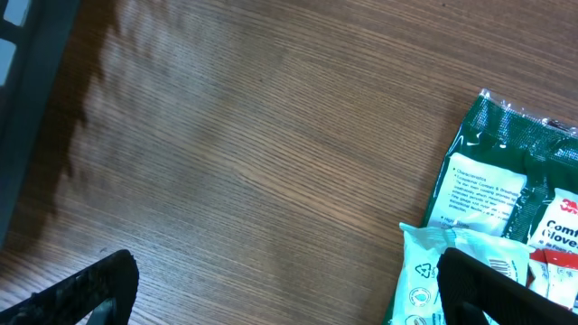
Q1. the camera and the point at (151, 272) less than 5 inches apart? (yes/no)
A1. no

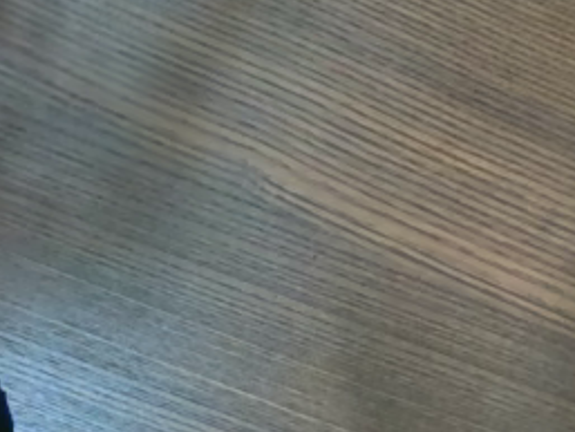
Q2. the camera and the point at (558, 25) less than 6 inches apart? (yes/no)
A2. no

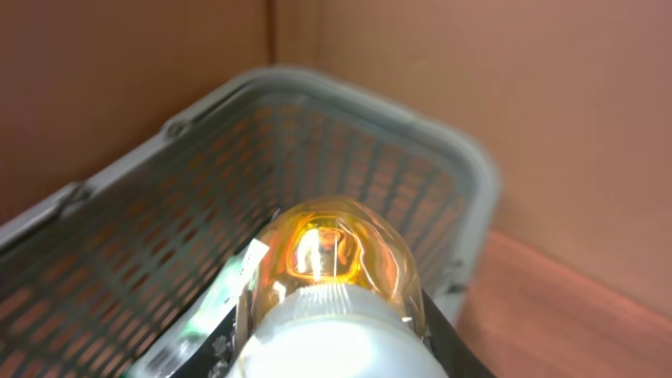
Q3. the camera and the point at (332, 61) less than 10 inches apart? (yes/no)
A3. no

